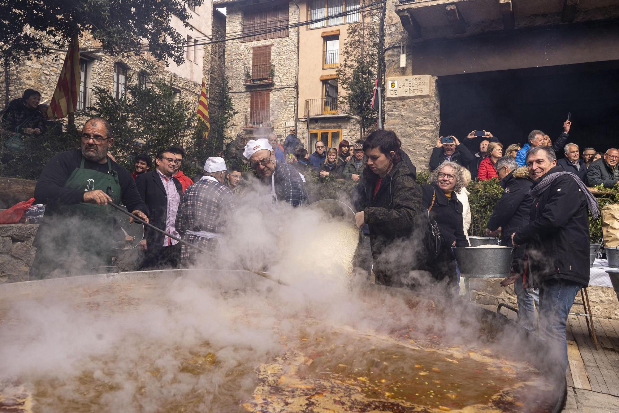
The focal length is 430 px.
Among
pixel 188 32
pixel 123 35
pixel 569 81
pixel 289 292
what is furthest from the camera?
pixel 188 32

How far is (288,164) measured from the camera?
359cm

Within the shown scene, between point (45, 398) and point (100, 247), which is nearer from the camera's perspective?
point (45, 398)

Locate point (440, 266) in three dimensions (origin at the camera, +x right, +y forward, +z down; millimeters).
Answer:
(1029, 3375, 468)

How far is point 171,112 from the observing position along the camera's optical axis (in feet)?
30.3

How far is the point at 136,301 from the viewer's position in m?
2.50

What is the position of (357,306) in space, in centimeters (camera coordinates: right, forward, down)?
(28, 255, 59)

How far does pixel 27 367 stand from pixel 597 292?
559 cm

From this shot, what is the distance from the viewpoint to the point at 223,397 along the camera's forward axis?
1421 mm

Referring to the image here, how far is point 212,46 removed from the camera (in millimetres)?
23578

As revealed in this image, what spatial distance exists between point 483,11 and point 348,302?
23.4ft

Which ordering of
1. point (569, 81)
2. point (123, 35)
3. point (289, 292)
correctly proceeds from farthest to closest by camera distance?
point (569, 81) > point (123, 35) > point (289, 292)

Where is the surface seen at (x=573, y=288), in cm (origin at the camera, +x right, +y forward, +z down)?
(176, 287, 55)

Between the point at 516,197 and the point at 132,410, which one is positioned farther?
the point at 516,197

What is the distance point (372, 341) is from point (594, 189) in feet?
14.9

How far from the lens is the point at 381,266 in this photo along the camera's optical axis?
3.15 m

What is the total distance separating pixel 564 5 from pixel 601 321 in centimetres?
521

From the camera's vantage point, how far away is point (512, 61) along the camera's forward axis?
810 centimetres

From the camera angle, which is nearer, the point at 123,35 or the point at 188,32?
the point at 123,35

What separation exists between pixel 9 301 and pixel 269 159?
6.25ft

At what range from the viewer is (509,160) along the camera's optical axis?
452 centimetres

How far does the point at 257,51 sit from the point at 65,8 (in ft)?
58.3

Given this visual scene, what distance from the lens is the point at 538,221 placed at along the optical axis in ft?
9.52
